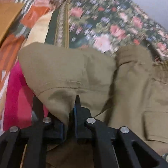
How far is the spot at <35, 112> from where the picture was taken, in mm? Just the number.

139

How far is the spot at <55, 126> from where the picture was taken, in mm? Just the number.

75

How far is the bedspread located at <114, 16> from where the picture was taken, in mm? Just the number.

329

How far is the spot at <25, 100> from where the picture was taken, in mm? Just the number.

143

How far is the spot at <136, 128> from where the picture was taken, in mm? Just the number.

102

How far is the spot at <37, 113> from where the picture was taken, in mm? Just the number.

138

